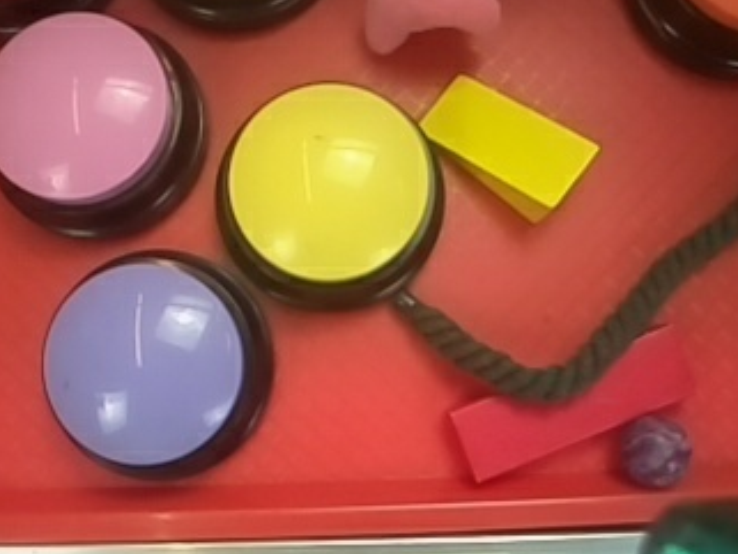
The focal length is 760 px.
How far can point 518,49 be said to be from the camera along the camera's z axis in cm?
30.1

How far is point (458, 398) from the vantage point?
281mm

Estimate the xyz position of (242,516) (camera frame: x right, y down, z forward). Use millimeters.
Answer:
(-45, 85, 264)

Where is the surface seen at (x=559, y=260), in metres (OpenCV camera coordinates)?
(0.072, -0.006, 0.289)

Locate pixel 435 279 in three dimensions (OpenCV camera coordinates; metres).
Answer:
(0.025, 0.001, 0.286)

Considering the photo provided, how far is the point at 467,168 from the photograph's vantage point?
0.963ft

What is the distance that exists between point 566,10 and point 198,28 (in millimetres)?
144

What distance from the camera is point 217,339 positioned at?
25.6cm

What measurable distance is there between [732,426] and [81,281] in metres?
0.247

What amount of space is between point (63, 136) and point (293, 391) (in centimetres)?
12.1

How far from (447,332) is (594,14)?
140 millimetres

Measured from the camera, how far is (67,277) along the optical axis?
0.288 m

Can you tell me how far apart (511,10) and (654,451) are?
176 mm

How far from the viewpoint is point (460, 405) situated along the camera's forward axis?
0.916ft

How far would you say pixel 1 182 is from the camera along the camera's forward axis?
27.2cm

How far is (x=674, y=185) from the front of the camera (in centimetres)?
29.5

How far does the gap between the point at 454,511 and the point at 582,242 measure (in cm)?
11.2

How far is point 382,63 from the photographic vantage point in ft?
0.982
